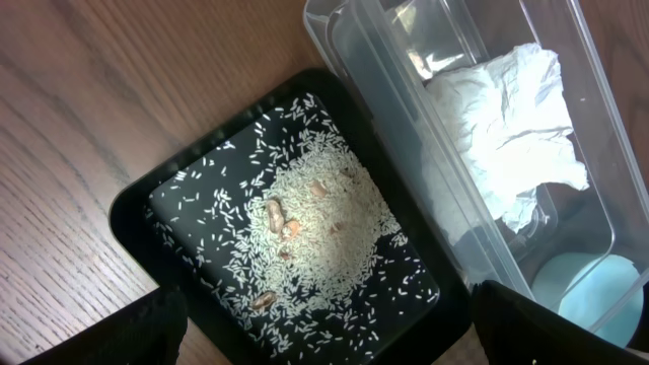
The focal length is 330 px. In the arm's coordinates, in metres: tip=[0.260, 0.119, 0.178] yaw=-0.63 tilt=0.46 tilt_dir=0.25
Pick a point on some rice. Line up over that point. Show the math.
Rice: at (315, 223)
Spot straight below the gripper: (258, 202)
Offset right in the picture ≈ 0.048 m
Offset up in the picture ≈ -0.020 m
Picture right, in the arm's axes = (cos(yaw), sin(yaw)) = (cos(-0.63), sin(-0.63)) = (0.808, -0.589)
Picture up, in the arm's axes = (-sin(yaw), cos(yaw)) = (0.589, 0.808)
Move = offset right · picture right + offset up · picture up = 0.048 · (0.808, -0.589) + (-0.020) · (0.589, 0.808) = (0.027, -0.044) m
Target = tip + move = (0.260, 0.119) + (0.027, -0.044) = (0.287, 0.075) m
Distance to move = √(0.027² + (-0.044)²) = 0.052 m
Lined up before moving (within 0.02 m)? 0.052 ≥ 0.02, so no
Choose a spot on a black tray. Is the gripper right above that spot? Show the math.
Black tray: at (133, 203)
Spot straight below the gripper: (258, 202)
Offset right in the picture ≈ -0.092 m
Offset up in the picture ≈ 0.002 m
Picture right, in the arm's axes = (cos(yaw), sin(yaw)) = (cos(-0.63), sin(-0.63)) = (0.808, -0.589)
Picture up, in the arm's axes = (-sin(yaw), cos(yaw)) = (0.589, 0.808)
Move = offset right · picture right + offset up · picture up = -0.092 · (0.808, -0.589) + 0.002 · (0.589, 0.808) = (-0.073, 0.056) m
Target = tip + move = (0.260, 0.119) + (-0.073, 0.056) = (0.187, 0.175) m
Distance to move = √((-0.073)² + 0.056²) = 0.092 m
Lined up (within 0.02 m)? 0.092 ≥ 0.02, so no
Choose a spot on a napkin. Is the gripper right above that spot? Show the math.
Napkin: at (507, 132)
Spot straight below the gripper: (258, 202)
Offset right in the picture ≈ 0.216 m
Offset up in the picture ≈ 0.060 m
Picture right, in the arm's axes = (cos(yaw), sin(yaw)) = (cos(-0.63), sin(-0.63)) = (0.808, -0.589)
Picture up, in the arm's axes = (-sin(yaw), cos(yaw)) = (0.589, 0.808)
Move = offset right · picture right + offset up · picture up = 0.216 · (0.808, -0.589) + 0.060 · (0.589, 0.808) = (0.210, -0.079) m
Target = tip + move = (0.260, 0.119) + (0.210, -0.079) = (0.470, 0.040) m
Distance to move = √(0.210² + (-0.079)²) = 0.224 m
Lined up (within 0.02 m)? 0.224 ≥ 0.02, so no
